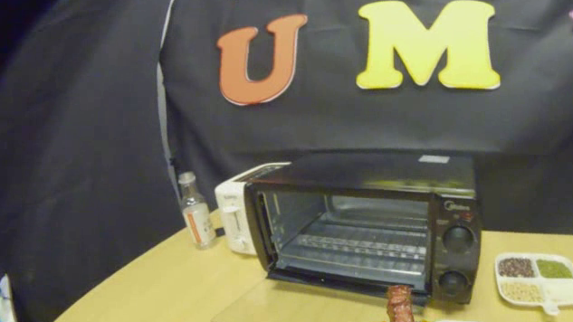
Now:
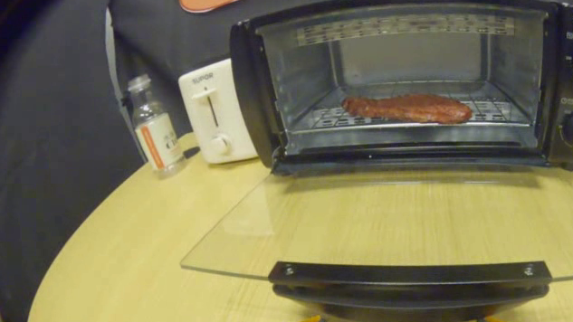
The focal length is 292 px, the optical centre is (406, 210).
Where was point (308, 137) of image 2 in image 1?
[290, 258]
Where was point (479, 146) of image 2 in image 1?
[387, 285]
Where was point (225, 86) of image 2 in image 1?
[243, 212]
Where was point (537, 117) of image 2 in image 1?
[424, 272]
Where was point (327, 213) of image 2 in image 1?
[290, 309]
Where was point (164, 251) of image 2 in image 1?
[197, 305]
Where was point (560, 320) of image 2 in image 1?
out of view
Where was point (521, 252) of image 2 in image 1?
out of view
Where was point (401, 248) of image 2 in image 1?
out of view
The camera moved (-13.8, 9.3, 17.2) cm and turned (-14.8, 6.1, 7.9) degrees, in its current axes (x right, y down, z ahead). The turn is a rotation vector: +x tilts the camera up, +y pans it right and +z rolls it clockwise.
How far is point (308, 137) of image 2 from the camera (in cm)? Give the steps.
Same point in image 1: (290, 258)
Lens distortion: too large to triangulate
Depth by eye ≈ 28.8 cm
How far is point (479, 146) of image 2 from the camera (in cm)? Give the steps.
Same point in image 1: (387, 285)
Lens distortion: too large to triangulate
Depth by eye ≈ 26.6 cm
